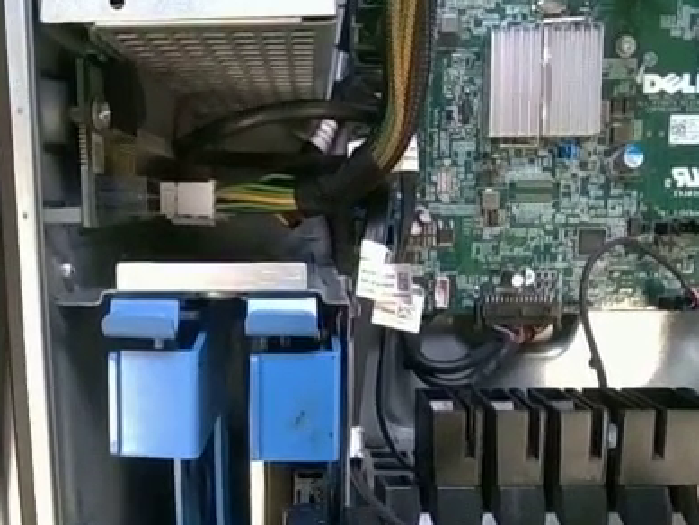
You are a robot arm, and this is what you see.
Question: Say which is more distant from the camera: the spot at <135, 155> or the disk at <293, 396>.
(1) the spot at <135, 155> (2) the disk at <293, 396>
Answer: 1

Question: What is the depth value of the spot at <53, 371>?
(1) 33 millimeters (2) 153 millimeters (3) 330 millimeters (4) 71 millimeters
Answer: 2

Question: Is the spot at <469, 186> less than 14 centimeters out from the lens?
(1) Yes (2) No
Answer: 2

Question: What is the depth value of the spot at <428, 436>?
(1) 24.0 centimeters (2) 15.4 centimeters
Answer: 1

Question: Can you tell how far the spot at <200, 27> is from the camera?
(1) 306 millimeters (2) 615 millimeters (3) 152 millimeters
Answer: 3

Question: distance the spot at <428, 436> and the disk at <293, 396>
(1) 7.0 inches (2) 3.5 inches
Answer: 2

